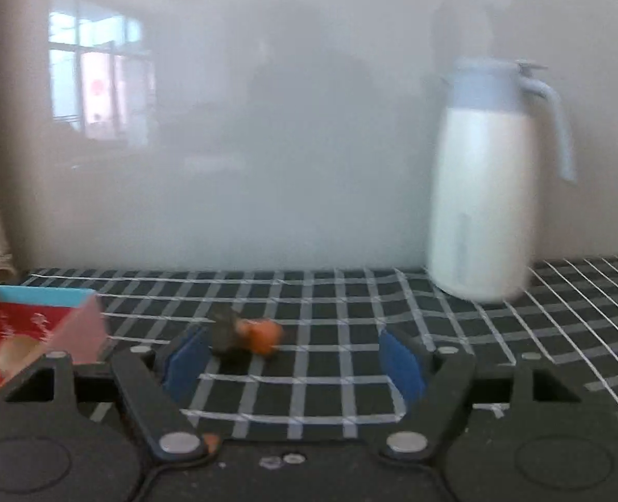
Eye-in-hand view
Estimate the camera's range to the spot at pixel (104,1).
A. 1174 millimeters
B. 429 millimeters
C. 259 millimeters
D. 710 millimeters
B
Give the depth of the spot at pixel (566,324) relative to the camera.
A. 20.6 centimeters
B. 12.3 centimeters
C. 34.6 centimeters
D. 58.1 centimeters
C
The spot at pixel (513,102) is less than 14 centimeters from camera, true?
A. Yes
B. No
B
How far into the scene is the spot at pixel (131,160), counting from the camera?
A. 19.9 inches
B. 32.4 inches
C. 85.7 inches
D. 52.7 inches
A
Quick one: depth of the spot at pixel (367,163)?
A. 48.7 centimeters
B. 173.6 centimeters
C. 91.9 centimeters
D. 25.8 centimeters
A
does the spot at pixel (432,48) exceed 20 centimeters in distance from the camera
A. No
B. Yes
B
